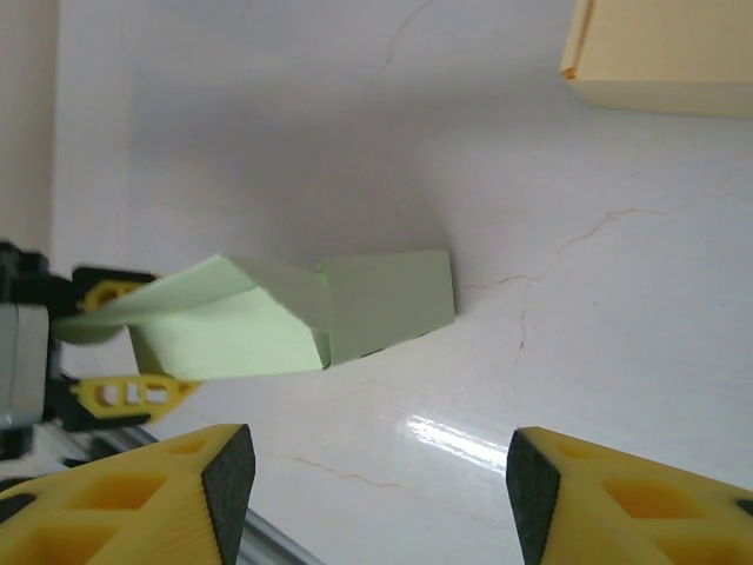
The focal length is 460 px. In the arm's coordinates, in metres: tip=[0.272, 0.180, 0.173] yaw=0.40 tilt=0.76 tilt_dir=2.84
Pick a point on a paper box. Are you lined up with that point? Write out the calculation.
Paper box: at (652, 55)
Where the gripper would land if lowered straight down: (575, 351)
Offset right in the picture ≈ 0.036 m
Offset up in the picture ≈ 0.115 m
Picture right, in the arm's axes = (cos(yaw), sin(yaw)) = (cos(0.40), sin(0.40)) = (0.921, 0.389)
Picture up, in the arm's axes = (-sin(yaw), cos(yaw)) = (-0.389, 0.921)
Move = offset right * picture right + offset up * picture up = 0.036 * (0.921, 0.389) + 0.115 * (-0.389, 0.921) = (-0.012, 0.120) m
New position = tip + move = (0.272, 0.180) + (-0.012, 0.120) = (0.260, 0.300) m
Distance to move = sqrt((-0.012)^2 + 0.120^2) = 0.121 m
Lined up (within 0.02 m)? 0.121 >= 0.02, so no
